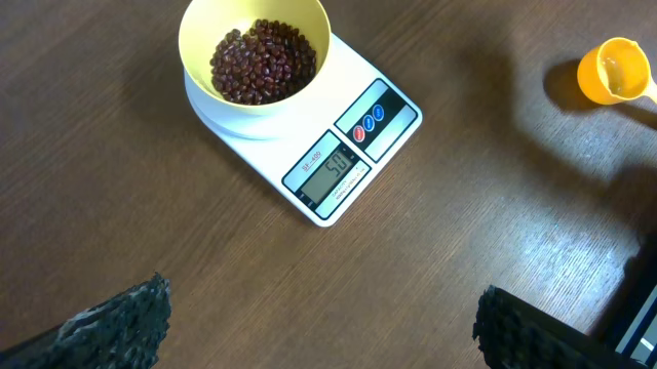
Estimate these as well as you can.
Q1. Estimate the distance between the fingertips and the scoop seen at x=616, y=71. Give it in millimetres. Number only.
A1. 419

Q2. How would you describe where the bowl seen at x=197, y=46 is, relative to the fingers, on all three gripper axes? Give it in millimetres. Number only. Positive means right and up and forward.
A2. (-110, 55, 230)

Q3. The scale seen at x=395, y=122 on the left side of the tool? Write 1 for yes and 0 for no.
A3. 0

